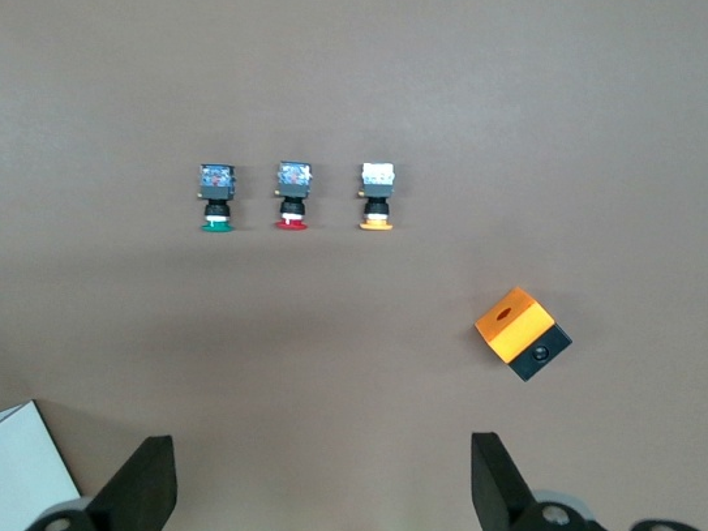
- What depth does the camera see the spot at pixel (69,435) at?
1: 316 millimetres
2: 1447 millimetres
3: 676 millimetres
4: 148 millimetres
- 3
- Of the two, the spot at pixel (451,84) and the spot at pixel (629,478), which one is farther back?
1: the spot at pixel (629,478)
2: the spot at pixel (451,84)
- 1
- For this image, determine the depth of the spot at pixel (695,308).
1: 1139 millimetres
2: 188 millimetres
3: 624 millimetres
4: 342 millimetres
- 3
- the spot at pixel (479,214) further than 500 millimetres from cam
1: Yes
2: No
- 1
